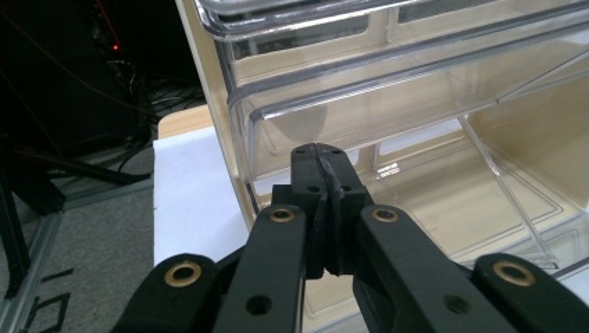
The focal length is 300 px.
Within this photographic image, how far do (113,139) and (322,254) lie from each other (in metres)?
1.406

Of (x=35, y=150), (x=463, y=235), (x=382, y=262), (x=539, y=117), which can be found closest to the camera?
(x=382, y=262)

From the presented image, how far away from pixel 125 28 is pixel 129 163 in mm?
712

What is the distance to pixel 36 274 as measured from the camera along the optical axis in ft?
3.024

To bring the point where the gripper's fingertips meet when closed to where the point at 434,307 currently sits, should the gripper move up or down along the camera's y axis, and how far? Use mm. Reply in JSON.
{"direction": "down", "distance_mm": 21}

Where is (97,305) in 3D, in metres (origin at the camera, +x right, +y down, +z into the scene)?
(-0.550, 0.389, 0.835)

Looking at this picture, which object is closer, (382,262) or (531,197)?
(382,262)

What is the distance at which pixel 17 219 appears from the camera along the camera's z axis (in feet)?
3.126

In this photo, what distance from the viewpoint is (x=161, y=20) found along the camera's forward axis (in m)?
1.408

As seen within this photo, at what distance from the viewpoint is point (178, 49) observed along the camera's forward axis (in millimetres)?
1487

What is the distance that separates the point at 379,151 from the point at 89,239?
42.22 inches

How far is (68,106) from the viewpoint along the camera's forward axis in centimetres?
110.9

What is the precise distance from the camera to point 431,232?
0.795ft

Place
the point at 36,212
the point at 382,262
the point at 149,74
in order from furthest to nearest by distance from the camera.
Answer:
the point at 149,74 → the point at 36,212 → the point at 382,262

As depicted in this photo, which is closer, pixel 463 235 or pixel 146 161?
pixel 463 235

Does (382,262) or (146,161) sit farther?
(146,161)

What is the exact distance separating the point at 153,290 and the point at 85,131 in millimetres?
1400

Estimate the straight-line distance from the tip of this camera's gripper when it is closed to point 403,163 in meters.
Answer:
0.214

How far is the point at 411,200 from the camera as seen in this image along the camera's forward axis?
0.882 ft

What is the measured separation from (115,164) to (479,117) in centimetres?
131.4

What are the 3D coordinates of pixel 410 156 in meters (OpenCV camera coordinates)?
(0.118, -0.011, 0.308)

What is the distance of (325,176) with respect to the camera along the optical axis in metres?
0.094

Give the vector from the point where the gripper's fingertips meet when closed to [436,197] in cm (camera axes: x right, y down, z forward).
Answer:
(11.7, 2.6, 15.7)

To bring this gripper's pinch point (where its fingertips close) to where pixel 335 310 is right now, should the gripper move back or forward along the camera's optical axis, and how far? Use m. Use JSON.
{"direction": "forward", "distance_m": 0.095}

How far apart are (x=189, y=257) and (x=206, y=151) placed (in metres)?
0.302

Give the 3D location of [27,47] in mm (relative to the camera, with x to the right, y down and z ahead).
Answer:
(-862, -384, 965)

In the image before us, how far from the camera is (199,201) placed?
0.297 metres
